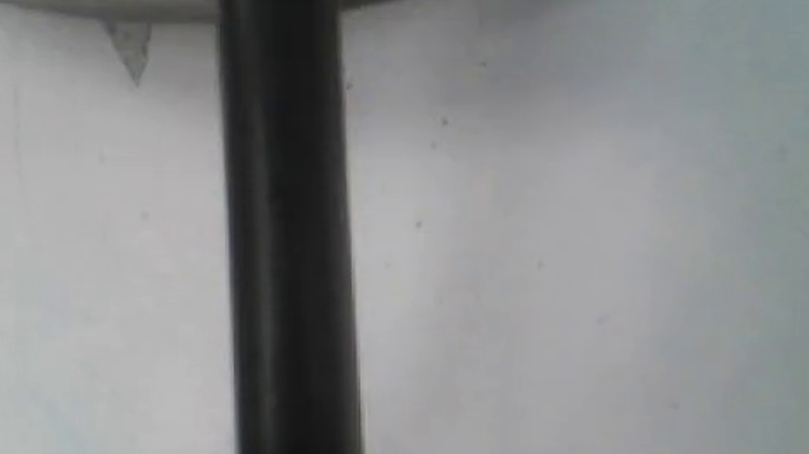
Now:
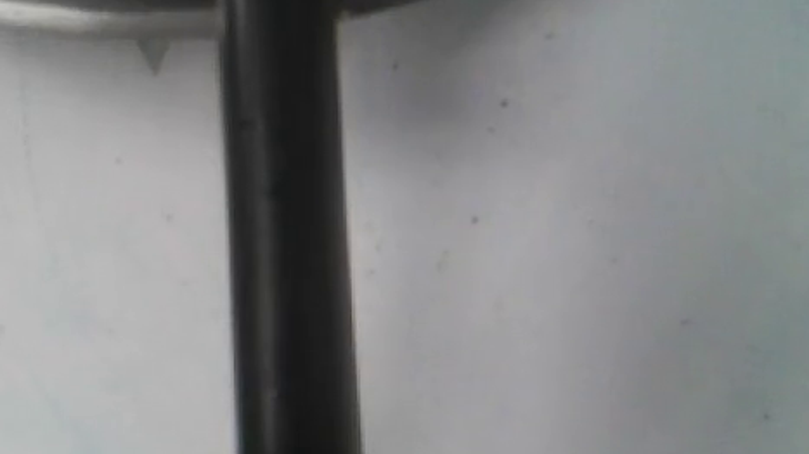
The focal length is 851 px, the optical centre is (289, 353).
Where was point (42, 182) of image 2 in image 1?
[32, 172]
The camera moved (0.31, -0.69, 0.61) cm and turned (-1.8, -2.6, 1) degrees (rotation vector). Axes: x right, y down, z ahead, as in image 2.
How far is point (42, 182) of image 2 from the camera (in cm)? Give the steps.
In image 1: (32, 172)
Lens distortion: small
Corrected for the turn = (32, 172) rotated by (1.8, 2.6, -1) degrees = (69, 151)
Shift in y = 151 - 182 = -31 px
Pixels from centre = 151 - 353 = -202 px
Depth = (focal length · move down - pixels from centre · move ahead) / shift = (851 · (-0.69) - (-202) · 0.61) / (-31) = (-587.19 - (-123.22)) / (-31) = -463.97 / (-31) = 15.0 cm
